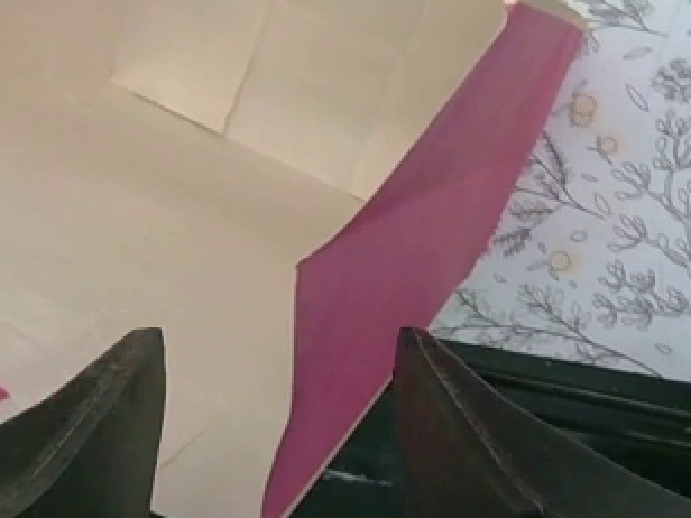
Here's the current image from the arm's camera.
Say the depth of point (559,348). Give it in cm. Tell me briefly. Answer: The scene depth at point (559,348) is 41.0 centimetres.
For this photo, is point (584,88) or point (492,483) closer to the camera? Answer in a sentence. Answer: Point (584,88) and point (492,483) differ in depth, and the closer of them is point (492,483).
Compared with point (30,503), is point (229,68) closer to the camera? Answer: No
does point (32,436) sit closer to the lens than point (588,72) does Answer: Yes
Between point (584,88) and point (32,436), what's the distance, in cm? Tell me briefly. Answer: distance from point (584,88) to point (32,436) is roughly 33.5 centimetres
how far apart point (559,348) and point (492,483)
Give it in cm. Answer in a sentence. Answer: Point (492,483) lies at a distance from point (559,348) of about 33.5 centimetres.
What is the true 3D distance from point (30,503) to point (588,72), in cm? Answer in a sentence. Answer: A string stretched from point (30,503) to point (588,72) would measure 35.0 centimetres.
